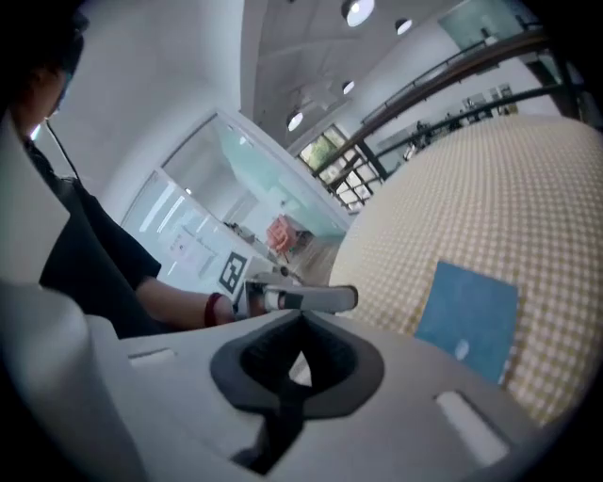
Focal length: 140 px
point (x=250, y=154) depth from viewpoint: 1.64 metres
depth to point (x=313, y=177): 1.67 metres
camera-to-point (x=393, y=192) distance: 0.49 metres
sensor-to-point (x=276, y=302) distance: 0.17 metres
spatial distance point (x=313, y=177) to point (x=276, y=302): 1.73 metres
estimated 3D distance, point (x=405, y=315) to point (x=393, y=192): 0.46 metres
farther object (point (x=318, y=142) | point (x=405, y=315)): Point (x=318, y=142)
point (x=174, y=235) to point (x=250, y=154) straight line: 1.34 metres
